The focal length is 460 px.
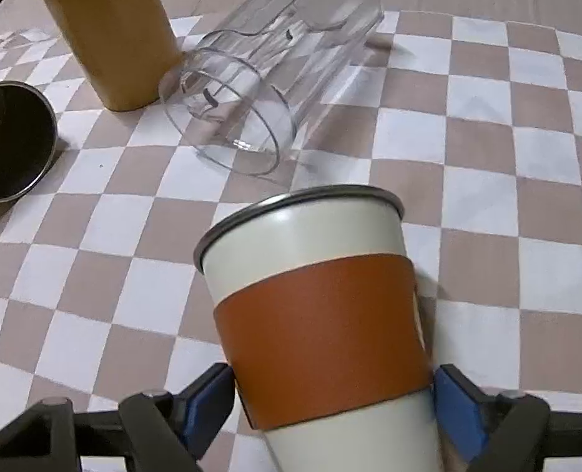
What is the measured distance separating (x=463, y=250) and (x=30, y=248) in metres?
0.255

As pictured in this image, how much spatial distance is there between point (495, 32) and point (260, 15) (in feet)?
0.585

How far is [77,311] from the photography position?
9.25 inches

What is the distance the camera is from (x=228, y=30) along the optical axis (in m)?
0.218

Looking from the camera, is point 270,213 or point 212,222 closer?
point 270,213

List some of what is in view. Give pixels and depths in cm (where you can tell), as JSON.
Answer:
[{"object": "clear glass", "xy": [271, 70]}, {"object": "checkered cloth", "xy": [546, 176], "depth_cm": 22.4}, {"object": "white cup", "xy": [0, 139], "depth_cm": 28.0}, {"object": "tan cylinder", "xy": [106, 19], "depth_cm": 25.1}]

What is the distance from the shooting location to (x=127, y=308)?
23.0 centimetres

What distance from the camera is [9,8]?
59.8 cm

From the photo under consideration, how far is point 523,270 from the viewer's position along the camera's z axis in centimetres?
20.2

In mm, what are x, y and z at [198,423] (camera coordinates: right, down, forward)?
(-23, 45, 104)

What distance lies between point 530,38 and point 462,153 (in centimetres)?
13.0

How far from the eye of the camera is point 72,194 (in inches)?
10.98

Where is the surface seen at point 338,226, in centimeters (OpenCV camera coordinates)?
(1.3, -0.3, 13.0)

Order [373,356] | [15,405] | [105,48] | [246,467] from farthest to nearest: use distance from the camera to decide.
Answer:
[105,48] > [15,405] > [246,467] > [373,356]

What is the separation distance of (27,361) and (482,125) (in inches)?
11.52

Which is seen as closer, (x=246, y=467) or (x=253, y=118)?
(x=246, y=467)

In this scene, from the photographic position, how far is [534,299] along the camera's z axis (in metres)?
0.193

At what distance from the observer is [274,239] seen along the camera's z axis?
12.9 centimetres
